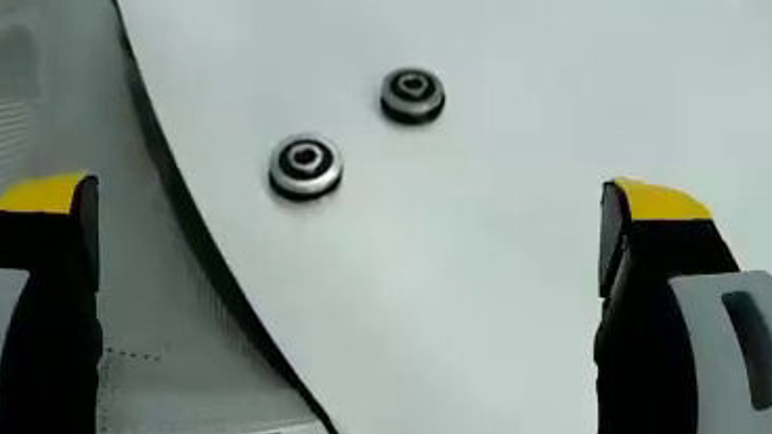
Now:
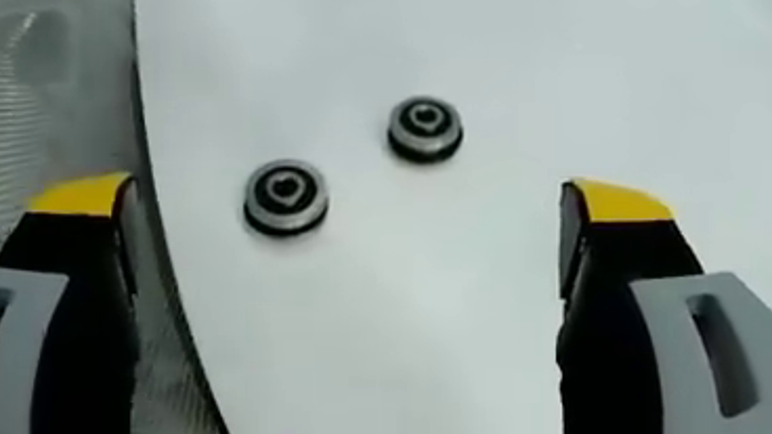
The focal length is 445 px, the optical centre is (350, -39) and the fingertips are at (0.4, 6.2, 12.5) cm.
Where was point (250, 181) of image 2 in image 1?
[274, 153]
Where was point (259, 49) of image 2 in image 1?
[250, 36]
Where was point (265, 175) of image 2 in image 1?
[287, 147]
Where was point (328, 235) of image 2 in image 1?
[345, 198]
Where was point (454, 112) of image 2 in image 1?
[436, 79]
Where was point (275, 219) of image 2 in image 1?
[299, 185]
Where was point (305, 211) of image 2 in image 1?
[323, 177]
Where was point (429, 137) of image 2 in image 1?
[416, 101]
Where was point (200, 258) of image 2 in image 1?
[237, 225]
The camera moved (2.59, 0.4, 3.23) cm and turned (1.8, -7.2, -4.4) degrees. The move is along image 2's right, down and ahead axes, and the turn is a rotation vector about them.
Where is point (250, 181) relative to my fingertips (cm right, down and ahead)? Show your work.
Match in image 1: (274, 153)
Lens distortion: large, but it has little effect on this depth
With the camera's turn undone = (274, 153) rotated by (-1.8, 7.2, 4.4) degrees = (315, 162)
Shift in x = 315 - 250 = 65 px
Pixels from centre = 315 - 350 = -35 px
Depth = (focal length * move right - pixels from centre * move ahead) / shift = (445 * 2.59 - (-35) * 3.23) / 65 = (1152.55 - (-113.05)) / 65 = 1265.6 / 65 = 19.5 cm
Right of the camera ~ -4.9 cm
Down from the camera ~ 10.8 cm
From the fingertips = (right, down, depth) - fingertips = (-4.9, 10.8, 19.5) - (0.4, 6.2, 12.5) = (-5.3, 4.6, 7.0) cm
Is that point where the fingertips would close? no
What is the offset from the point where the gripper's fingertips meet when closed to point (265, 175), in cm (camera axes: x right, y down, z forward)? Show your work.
Match in image 1: (287, 147)
Lens distortion: large, but it has little effect on this depth
With the camera's turn undone = (287, 147) rotated by (-1.8, 7.2, 4.4) degrees = (328, 158)
Shift in x = 328 - 265 = 63 px
Pixels from centre = 328 - 350 = -22 px
Depth = (focal length * move right - pixels from centre * move ahead) / shift = (445 * 2.59 - (-22) * 3.23) / 63 = (1152.55 - (-71.06)) / 63 = 1223.61 / 63 = 19.4 cm
Right of the camera ~ -4.1 cm
Down from the camera ~ 10.2 cm
From the fingertips = (right, down, depth) - fingertips = (-4.1, 10.2, 19.4) - (0.4, 6.2, 12.5) = (-4.5, 4.0, 6.9) cm
Is that point where the fingertips would close? no
